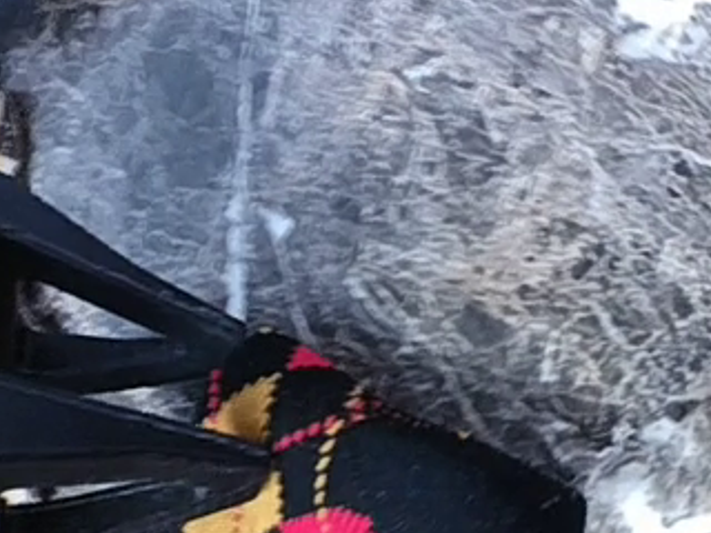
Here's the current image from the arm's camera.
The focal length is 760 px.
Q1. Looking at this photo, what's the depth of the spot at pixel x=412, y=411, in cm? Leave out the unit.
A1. 17.4

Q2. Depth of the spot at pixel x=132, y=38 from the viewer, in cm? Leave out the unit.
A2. 25.1

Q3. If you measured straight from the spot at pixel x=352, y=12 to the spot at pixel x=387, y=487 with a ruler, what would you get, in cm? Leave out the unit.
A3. 12.8

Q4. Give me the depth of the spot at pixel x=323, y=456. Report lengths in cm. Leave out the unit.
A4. 16.3

